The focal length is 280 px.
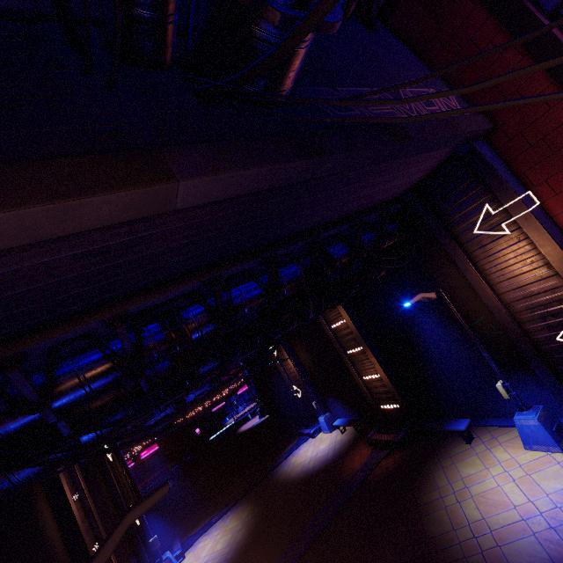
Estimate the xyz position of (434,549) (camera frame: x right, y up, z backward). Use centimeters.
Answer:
(432, -758, -797)

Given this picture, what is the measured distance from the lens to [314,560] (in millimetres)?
9969

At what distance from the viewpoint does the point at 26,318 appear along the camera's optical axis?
157 inches

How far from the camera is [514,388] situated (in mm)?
10445

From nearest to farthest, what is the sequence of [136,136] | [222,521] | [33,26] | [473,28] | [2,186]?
[2,186] < [136,136] < [33,26] < [473,28] < [222,521]

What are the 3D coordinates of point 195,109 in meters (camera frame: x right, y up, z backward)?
(-1.18, 2.37, -3.88)

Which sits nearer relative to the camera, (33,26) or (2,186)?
(2,186)

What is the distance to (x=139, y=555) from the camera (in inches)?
563

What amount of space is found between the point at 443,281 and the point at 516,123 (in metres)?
5.45

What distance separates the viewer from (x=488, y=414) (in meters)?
11.6

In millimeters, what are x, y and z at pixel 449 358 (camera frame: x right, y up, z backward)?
(7205, -3292, -12039)

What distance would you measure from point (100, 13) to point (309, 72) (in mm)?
3588

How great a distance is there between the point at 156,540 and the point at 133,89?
1896 centimetres

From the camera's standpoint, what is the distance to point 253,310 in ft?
24.6

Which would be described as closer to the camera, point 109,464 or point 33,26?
point 33,26

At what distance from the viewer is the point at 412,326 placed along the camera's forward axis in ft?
42.5

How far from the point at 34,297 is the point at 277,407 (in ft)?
98.0

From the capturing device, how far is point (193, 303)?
291 inches

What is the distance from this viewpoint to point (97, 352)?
18.4ft

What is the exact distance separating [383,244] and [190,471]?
33066 mm

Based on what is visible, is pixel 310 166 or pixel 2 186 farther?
pixel 310 166

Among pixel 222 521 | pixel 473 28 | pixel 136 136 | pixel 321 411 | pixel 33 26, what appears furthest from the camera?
pixel 321 411

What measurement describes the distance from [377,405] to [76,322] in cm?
1549
